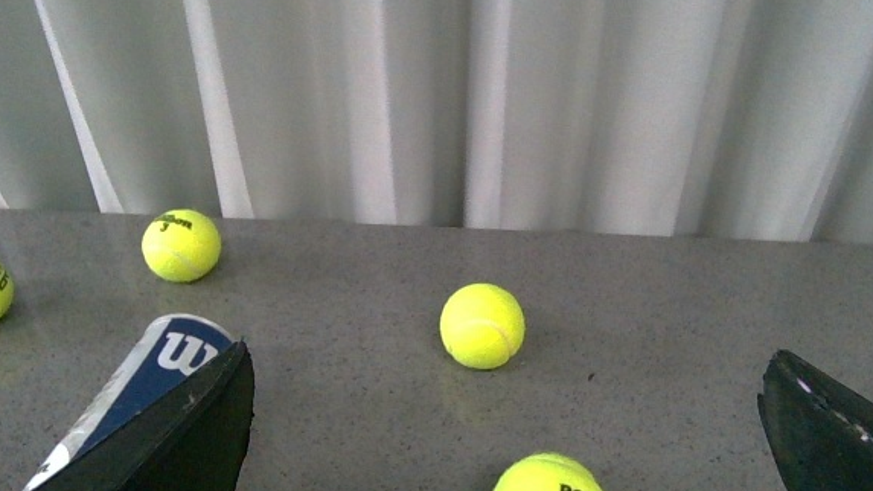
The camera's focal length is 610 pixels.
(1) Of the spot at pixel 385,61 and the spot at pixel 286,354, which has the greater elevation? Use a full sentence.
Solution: Of the spot at pixel 385,61 and the spot at pixel 286,354, the spot at pixel 385,61 is higher.
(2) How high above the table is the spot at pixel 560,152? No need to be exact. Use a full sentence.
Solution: Relative to the table, the height of the spot at pixel 560,152 is 9 centimeters.
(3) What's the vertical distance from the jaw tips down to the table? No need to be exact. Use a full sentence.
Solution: The fingertips are 28 centimeters off the table.
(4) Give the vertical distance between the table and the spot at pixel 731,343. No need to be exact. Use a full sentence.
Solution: Relative to the table, the height of the spot at pixel 731,343 is 0 centimeters.
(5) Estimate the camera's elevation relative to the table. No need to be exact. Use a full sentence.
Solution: The lens's height over the table is 35 centimeters.
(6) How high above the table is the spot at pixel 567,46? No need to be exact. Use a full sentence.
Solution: Relative to the table, the height of the spot at pixel 567,46 is 21 centimeters.
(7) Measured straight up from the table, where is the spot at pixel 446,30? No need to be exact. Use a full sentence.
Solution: Relative to the table, the height of the spot at pixel 446,30 is 22 centimeters.
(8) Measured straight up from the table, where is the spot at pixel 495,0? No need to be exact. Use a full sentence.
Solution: Relative to the table, the height of the spot at pixel 495,0 is 25 centimeters.
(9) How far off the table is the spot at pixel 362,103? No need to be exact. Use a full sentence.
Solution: Relative to the table, the height of the spot at pixel 362,103 is 14 centimeters.
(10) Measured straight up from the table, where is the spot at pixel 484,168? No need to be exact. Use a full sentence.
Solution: Measured up from the table, the spot at pixel 484,168 is at 8 centimeters.
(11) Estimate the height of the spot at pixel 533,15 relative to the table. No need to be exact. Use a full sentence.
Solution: The spot at pixel 533,15 is 24 centimeters above the table.
